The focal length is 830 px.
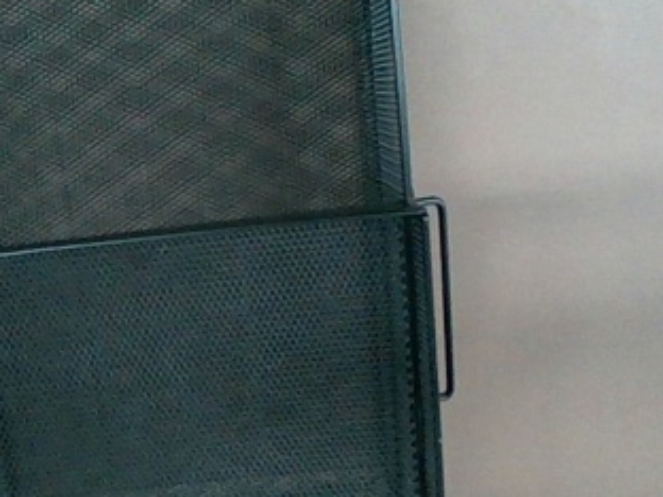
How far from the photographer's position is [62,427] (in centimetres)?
48.2

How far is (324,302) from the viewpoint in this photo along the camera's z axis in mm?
489

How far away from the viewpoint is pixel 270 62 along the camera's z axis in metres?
0.463

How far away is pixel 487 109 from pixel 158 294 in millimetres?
217

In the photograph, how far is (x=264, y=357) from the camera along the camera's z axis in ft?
1.608

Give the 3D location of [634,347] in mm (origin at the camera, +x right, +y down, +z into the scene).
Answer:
(181, 60, 520)

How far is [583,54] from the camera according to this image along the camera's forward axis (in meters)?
0.482

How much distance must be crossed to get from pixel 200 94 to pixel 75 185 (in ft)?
0.293

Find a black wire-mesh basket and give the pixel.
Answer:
[120, 236]

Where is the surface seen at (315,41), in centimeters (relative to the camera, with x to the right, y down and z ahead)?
(-1.0, -11.5, 46.4)

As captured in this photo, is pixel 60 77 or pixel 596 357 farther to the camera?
pixel 596 357

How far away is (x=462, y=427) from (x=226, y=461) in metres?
0.148

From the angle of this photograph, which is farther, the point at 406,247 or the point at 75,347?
the point at 75,347

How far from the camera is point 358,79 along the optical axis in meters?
0.470

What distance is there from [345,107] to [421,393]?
0.171 m

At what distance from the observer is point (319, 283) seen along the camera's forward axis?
19.20 inches

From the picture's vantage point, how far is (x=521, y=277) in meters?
0.505
